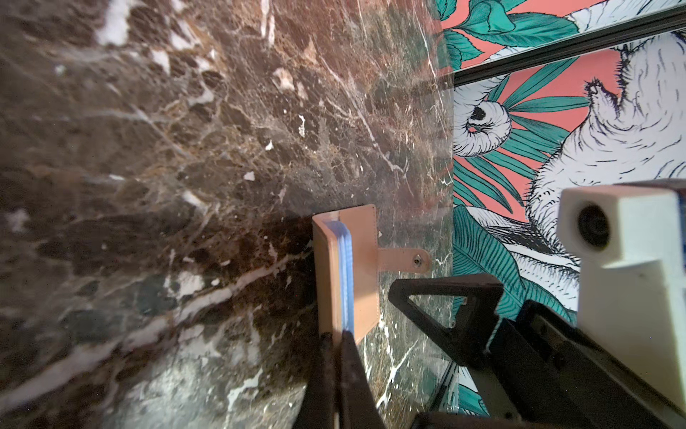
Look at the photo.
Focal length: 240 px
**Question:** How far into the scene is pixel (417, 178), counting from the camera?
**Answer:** Pixel (417, 178) is at a depth of 0.363m.

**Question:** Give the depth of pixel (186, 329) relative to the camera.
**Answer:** The depth of pixel (186, 329) is 0.094m.

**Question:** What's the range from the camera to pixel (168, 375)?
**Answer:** The estimated depth of pixel (168, 375) from the camera is 0.089m.

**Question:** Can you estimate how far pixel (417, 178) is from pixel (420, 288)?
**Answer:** Pixel (420, 288) and pixel (417, 178) are 0.221m apart.

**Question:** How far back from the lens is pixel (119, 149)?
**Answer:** Pixel (119, 149) has a depth from the camera of 0.078m.

